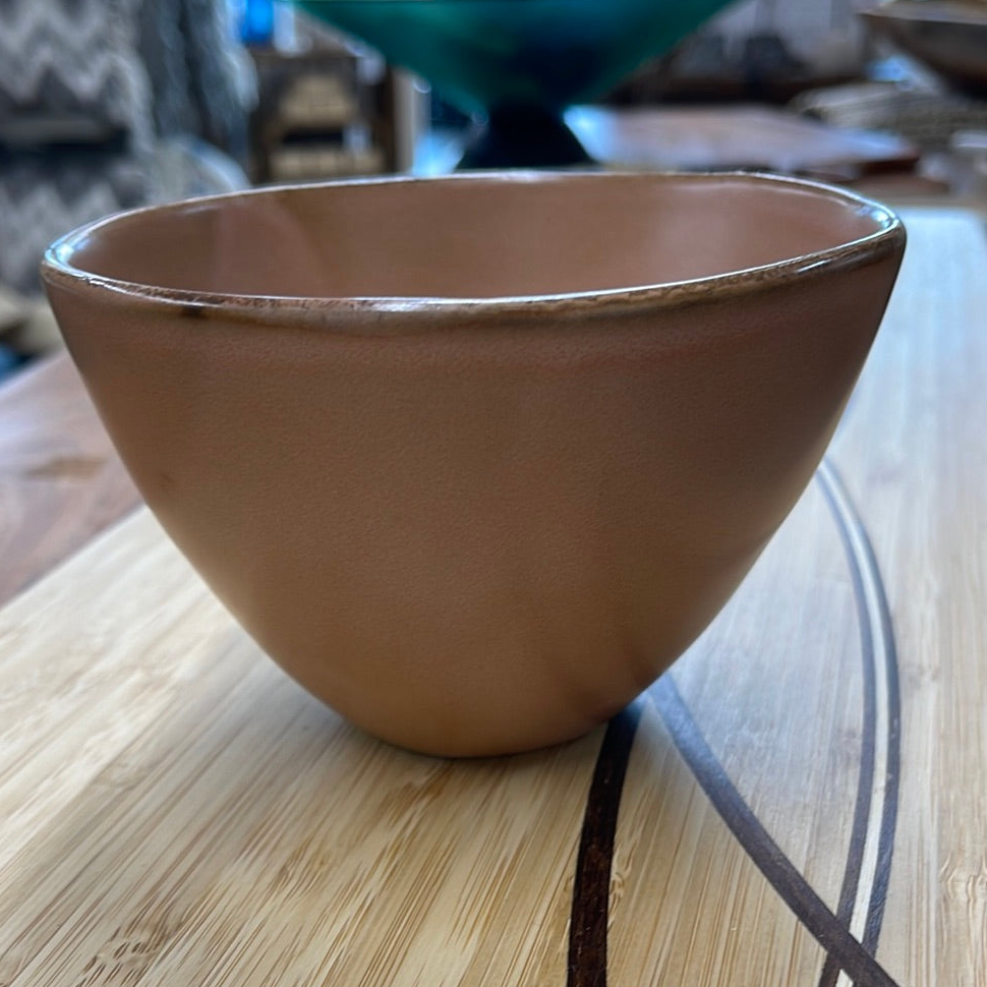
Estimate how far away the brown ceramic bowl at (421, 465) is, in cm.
25.5
